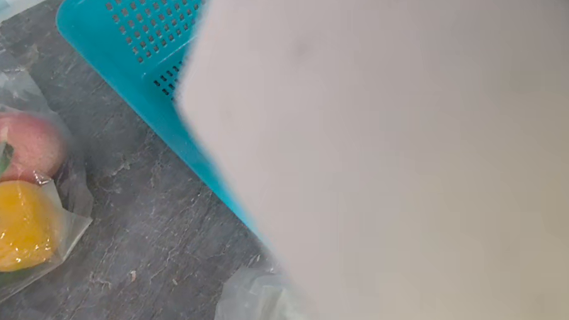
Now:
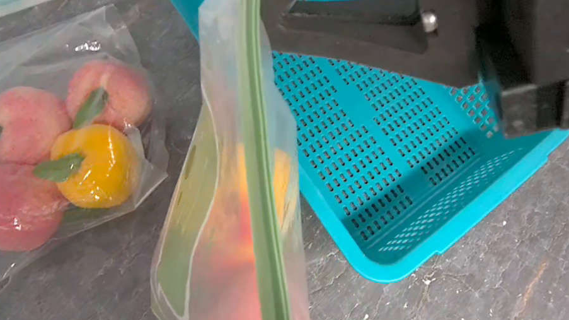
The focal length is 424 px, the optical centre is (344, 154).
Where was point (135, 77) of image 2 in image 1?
[41, 124]
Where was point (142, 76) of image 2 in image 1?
[49, 121]
